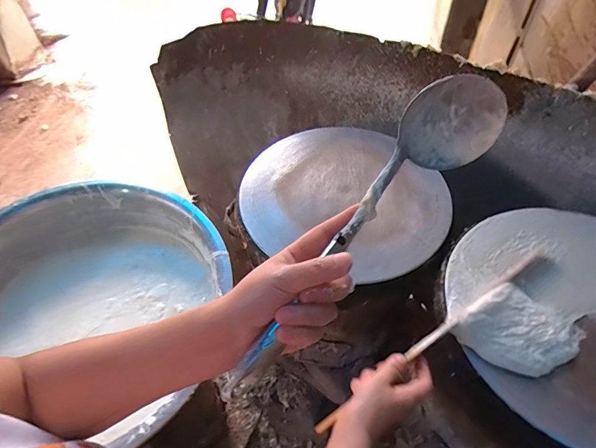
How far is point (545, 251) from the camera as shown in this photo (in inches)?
23.90

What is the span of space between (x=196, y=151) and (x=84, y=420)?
90.4cm

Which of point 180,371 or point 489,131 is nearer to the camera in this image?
point 180,371

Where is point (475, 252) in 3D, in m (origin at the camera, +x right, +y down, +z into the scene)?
(0.280, 0.046, 0.612)

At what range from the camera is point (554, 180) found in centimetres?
79.3

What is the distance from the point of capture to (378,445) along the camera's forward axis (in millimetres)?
1188

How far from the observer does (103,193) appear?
88.6 centimetres

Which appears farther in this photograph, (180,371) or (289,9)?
(289,9)

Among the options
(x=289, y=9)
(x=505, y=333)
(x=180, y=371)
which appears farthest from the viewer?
(x=289, y=9)

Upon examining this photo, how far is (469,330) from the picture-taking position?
0.51 metres

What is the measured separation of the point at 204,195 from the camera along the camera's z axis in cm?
125.5

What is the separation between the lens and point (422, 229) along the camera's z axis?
0.66 metres

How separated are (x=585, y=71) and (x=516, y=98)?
0.520 ft

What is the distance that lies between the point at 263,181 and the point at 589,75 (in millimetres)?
661

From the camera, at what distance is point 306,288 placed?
0.29 m

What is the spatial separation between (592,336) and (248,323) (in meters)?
0.49

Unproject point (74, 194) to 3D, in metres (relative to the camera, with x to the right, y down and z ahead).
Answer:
(-0.508, -0.067, 0.881)

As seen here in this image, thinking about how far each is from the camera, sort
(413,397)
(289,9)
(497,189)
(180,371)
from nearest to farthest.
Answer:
1. (180,371)
2. (413,397)
3. (497,189)
4. (289,9)

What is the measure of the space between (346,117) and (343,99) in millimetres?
51

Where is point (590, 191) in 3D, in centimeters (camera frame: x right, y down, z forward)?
(56.8, -6.3, 75.2)

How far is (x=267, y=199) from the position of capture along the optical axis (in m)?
0.70

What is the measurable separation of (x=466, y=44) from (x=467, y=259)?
6.557 ft

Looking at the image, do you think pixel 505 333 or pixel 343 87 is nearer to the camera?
pixel 505 333
